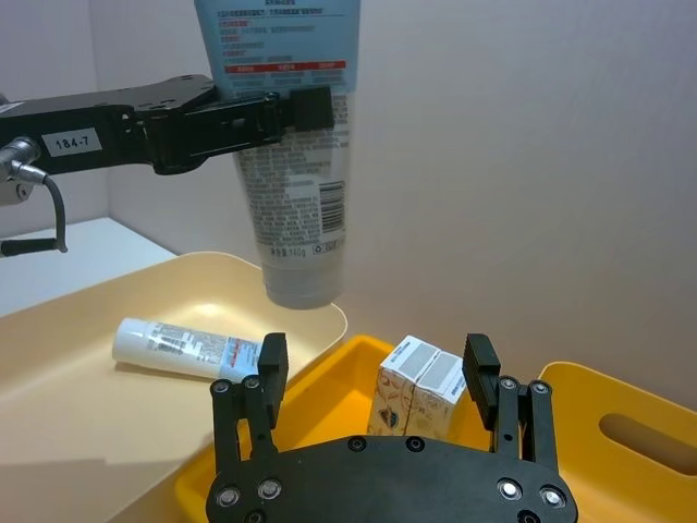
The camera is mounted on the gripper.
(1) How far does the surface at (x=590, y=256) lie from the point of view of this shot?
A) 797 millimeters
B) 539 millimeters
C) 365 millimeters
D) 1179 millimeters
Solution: C
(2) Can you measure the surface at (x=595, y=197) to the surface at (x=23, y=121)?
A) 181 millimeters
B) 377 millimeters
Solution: B
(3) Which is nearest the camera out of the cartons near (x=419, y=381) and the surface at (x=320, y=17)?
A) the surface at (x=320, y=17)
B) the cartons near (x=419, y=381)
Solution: A
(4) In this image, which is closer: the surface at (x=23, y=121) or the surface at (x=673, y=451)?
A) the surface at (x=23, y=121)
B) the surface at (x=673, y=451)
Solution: A
